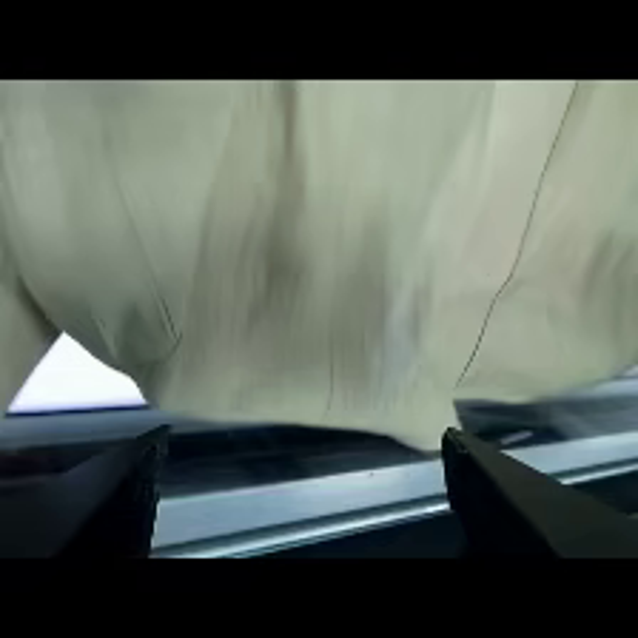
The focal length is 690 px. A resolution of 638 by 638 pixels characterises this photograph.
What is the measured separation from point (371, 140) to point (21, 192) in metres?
0.122

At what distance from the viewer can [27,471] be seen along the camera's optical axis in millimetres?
243

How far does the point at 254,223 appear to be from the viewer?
24.1 centimetres

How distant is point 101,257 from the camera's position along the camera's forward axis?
21.8 centimetres

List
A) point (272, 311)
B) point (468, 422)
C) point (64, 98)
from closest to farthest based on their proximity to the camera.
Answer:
point (64, 98) → point (272, 311) → point (468, 422)

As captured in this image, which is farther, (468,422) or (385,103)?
(468,422)

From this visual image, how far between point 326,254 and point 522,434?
228 millimetres

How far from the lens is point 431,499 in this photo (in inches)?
15.53

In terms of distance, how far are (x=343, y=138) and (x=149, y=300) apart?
0.291 feet

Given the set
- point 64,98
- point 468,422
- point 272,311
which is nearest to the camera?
point 64,98

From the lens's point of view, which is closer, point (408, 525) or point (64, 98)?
point (64, 98)

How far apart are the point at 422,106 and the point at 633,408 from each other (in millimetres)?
335

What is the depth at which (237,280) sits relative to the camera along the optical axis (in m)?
0.249

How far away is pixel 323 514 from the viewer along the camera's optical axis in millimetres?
344

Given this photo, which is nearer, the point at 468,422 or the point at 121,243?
the point at 121,243

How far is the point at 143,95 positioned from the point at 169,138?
0.049 ft

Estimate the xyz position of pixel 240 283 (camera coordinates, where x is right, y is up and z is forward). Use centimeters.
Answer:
(-2.1, 1.7, 25.0)

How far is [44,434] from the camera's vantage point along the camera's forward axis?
24.0cm

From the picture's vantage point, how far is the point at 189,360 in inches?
10.07

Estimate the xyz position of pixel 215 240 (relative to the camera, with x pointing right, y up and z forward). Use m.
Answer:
(-0.029, 0.031, 0.236)

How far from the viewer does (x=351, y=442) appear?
0.335 metres

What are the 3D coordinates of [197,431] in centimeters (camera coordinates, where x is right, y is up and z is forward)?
(-4.1, -4.1, 27.9)

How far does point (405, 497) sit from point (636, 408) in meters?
0.217
